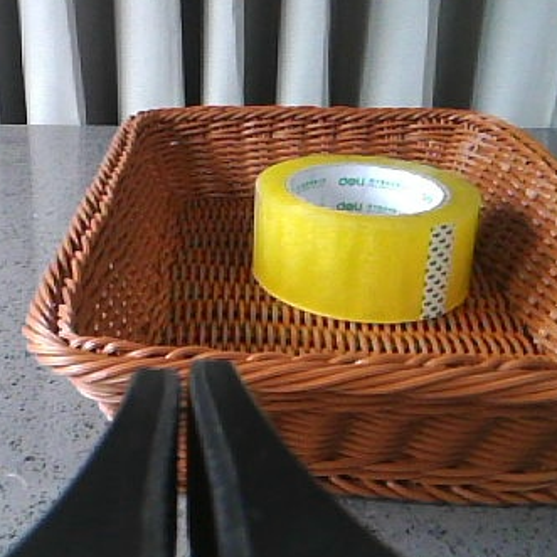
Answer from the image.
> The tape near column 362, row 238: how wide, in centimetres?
10.5 cm
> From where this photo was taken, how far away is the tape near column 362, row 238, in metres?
0.370 m
